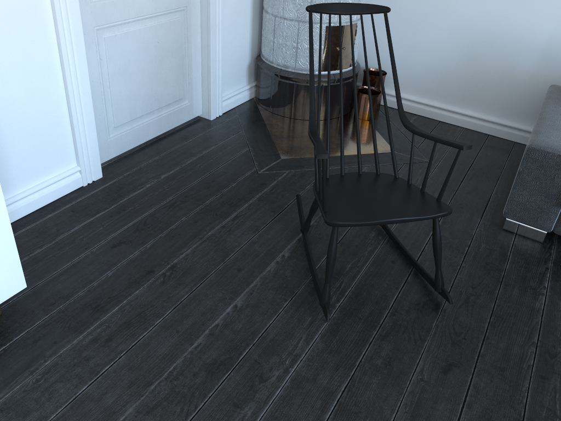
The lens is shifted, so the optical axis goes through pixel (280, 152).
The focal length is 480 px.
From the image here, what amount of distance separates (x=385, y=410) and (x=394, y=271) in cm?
67

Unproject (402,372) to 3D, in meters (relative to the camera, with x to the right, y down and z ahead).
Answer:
(0.42, 0.76, 1.66)

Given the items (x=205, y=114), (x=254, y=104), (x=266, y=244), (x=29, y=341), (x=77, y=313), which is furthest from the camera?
(x=254, y=104)

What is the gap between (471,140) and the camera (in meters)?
3.30

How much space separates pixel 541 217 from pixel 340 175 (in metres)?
0.99

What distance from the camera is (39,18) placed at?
2059 mm

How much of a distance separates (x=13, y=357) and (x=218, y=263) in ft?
2.65

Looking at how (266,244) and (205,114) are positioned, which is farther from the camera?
(205,114)

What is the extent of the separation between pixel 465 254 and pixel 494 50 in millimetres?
1575

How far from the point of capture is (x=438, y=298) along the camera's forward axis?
1.98 metres

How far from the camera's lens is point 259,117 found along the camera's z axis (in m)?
3.41

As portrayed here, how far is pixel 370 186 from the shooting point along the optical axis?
2.05 m

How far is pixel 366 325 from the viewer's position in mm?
1834

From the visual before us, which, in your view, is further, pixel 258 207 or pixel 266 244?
pixel 258 207

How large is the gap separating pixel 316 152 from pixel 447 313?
34.0 inches

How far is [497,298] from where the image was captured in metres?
2.01

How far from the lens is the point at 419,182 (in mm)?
2776

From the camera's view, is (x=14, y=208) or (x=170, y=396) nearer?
(x=170, y=396)

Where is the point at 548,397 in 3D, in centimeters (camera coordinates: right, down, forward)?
(90, 82, 161)

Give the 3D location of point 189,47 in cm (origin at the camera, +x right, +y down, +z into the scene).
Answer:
(-57, -66, 302)

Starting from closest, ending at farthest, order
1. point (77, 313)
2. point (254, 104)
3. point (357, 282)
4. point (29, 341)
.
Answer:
point (29, 341)
point (77, 313)
point (357, 282)
point (254, 104)

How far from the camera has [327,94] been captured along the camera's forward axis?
83.4 inches

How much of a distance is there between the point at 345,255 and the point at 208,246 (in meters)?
0.62
